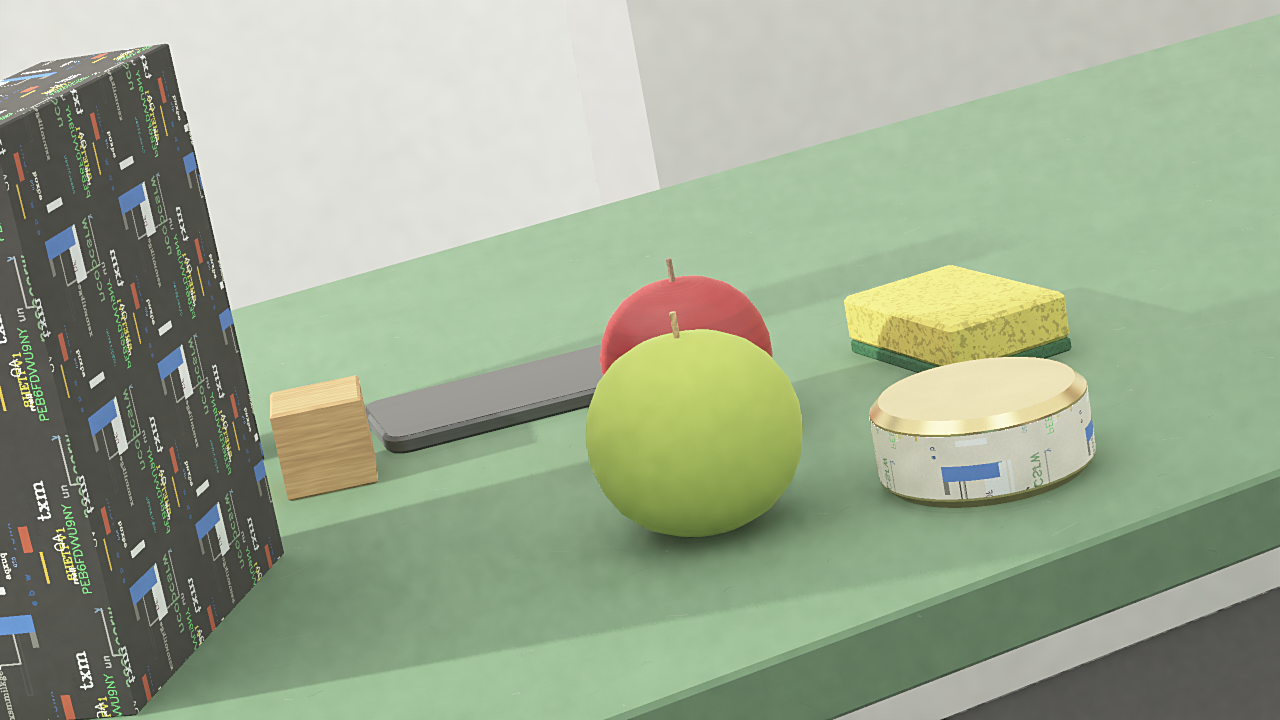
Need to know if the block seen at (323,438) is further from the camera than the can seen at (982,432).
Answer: yes
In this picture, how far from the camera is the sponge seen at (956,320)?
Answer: 115.1 centimetres
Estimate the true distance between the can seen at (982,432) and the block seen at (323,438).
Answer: 31.7 centimetres
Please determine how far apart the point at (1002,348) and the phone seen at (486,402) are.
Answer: 24.3 centimetres
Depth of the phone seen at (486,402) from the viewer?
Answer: 122.9 centimetres
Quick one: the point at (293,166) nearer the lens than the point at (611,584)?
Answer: no
